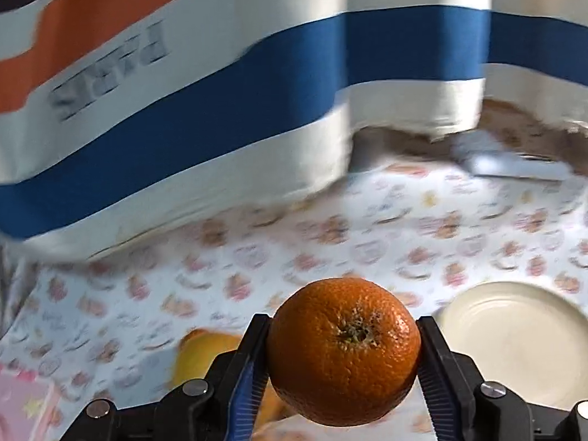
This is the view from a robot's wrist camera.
1. In the real world, how wide is the orange at pixel (x=343, y=341) (cm)?
4.5 centimeters
2. Estimate the camera's range to the printed cloth at pixel (x=130, y=49). Use cm.
21.0 centimeters
3. Seen from the camera, which is farther off, the cream plate or the orange at pixel (x=343, y=341)?
The cream plate
